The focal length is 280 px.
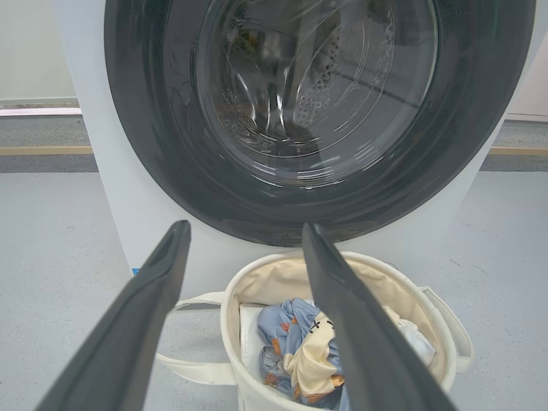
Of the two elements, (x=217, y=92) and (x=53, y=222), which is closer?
(x=217, y=92)

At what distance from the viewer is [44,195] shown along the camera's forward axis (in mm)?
917

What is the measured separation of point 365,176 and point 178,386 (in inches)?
18.53

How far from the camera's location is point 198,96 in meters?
0.350

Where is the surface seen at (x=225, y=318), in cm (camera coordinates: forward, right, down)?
(37.4, -6.5, 15.1)

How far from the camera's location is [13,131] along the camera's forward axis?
0.993 metres

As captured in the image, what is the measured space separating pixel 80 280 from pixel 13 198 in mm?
548

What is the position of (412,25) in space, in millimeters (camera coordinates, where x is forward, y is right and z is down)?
(332, 166, -214)

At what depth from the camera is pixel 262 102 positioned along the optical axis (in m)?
0.401

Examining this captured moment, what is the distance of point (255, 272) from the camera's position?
1.514 ft

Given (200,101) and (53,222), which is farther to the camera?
(53,222)

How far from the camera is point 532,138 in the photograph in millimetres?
1285

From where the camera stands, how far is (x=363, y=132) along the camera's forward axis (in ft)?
1.405

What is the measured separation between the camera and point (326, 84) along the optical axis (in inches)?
15.62

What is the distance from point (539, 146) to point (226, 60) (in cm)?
148.2

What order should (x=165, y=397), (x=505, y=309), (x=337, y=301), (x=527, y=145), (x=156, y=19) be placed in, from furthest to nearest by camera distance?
(x=527, y=145) > (x=505, y=309) > (x=165, y=397) > (x=156, y=19) > (x=337, y=301)

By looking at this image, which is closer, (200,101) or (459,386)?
(200,101)

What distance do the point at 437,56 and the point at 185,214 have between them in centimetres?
40.5

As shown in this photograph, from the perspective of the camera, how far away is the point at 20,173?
1.030m

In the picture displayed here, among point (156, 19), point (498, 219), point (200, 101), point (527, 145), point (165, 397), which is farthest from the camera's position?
point (527, 145)

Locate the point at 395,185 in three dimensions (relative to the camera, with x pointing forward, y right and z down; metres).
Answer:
(0.419, 0.177, -0.029)

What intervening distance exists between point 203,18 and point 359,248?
444 millimetres

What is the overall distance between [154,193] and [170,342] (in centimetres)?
31.3
